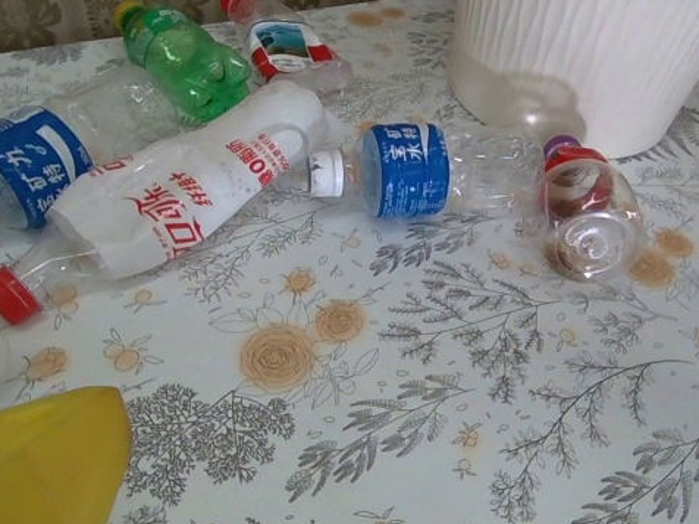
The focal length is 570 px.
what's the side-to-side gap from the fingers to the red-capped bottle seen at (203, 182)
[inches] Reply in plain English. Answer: Should be 4.9 in to the left.
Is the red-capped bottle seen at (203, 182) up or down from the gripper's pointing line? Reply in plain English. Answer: Shift down.
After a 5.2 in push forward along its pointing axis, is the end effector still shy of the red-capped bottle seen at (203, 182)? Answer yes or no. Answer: Yes
